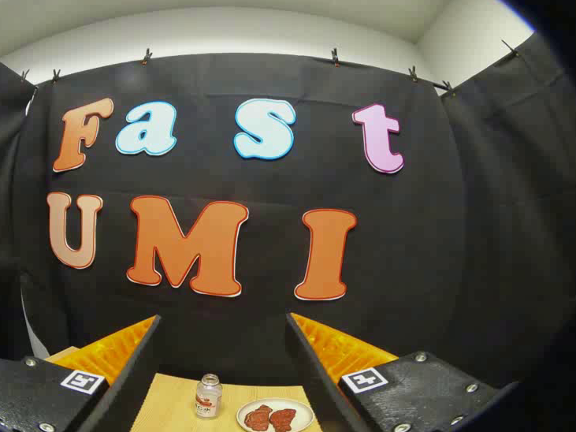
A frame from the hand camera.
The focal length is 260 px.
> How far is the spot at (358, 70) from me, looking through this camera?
The spot at (358, 70) sits about 84.9 centimeters away.
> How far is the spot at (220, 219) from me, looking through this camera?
The spot at (220, 219) sits about 72.0 centimeters away.
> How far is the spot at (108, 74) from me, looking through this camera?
The spot at (108, 74) sits about 67.7 centimeters away.
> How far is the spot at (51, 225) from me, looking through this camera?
The spot at (51, 225) sits about 62.8 centimeters away.
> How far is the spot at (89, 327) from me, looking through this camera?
The spot at (89, 327) sits about 62.9 centimeters away.
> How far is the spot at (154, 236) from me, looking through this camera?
The spot at (154, 236) sits about 68.7 centimeters away.
